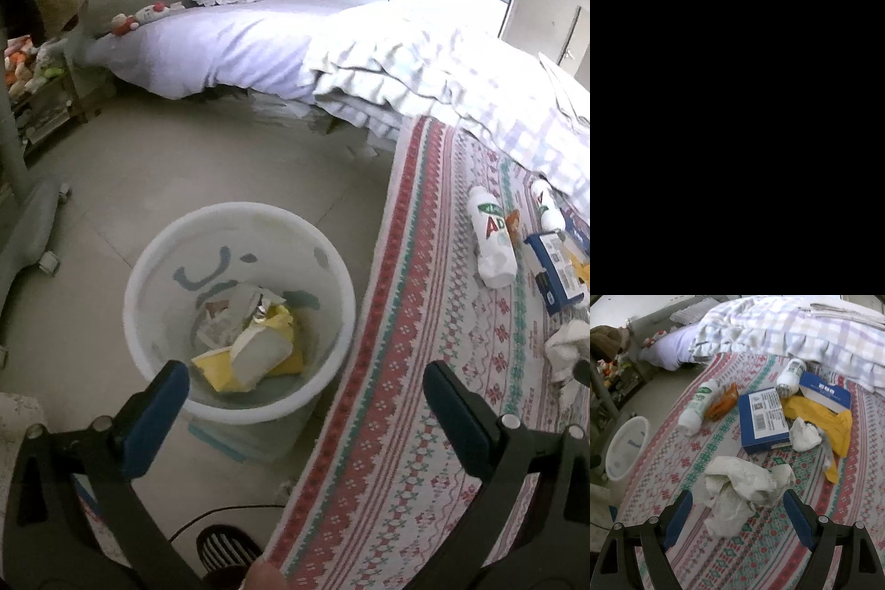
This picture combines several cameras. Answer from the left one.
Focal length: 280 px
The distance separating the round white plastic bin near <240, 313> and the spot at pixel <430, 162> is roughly 11.7 inches.
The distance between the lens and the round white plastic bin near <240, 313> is 13.1 inches.
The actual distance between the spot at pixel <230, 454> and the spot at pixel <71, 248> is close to 25.9 inches.
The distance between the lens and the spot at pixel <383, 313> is 7.9 inches.
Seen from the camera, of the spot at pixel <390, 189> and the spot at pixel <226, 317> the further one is the spot at pixel <226, 317>.
